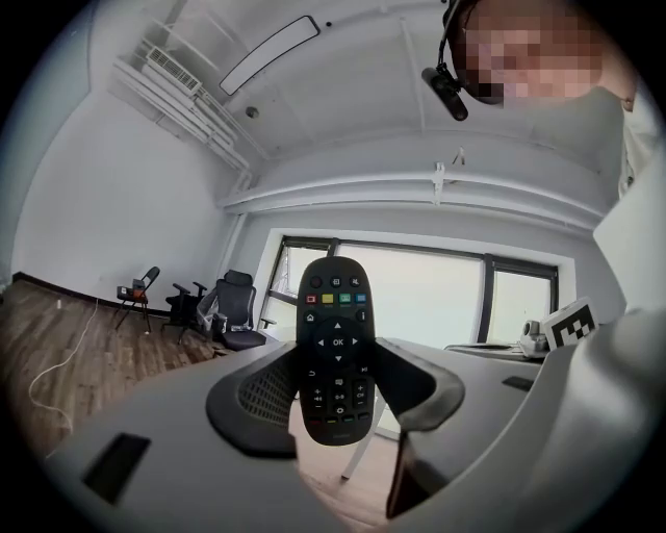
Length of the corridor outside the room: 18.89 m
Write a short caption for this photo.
Gripper in a bright, sparsely furnished room
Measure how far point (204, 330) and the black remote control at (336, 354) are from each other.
approx 2.46m
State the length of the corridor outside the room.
18.89 m
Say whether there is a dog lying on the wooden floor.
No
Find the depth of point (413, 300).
Point (413, 300) sits about 1.45m away.
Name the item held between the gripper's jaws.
A black remote control
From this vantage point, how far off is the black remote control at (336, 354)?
Estimated at 0.10m.
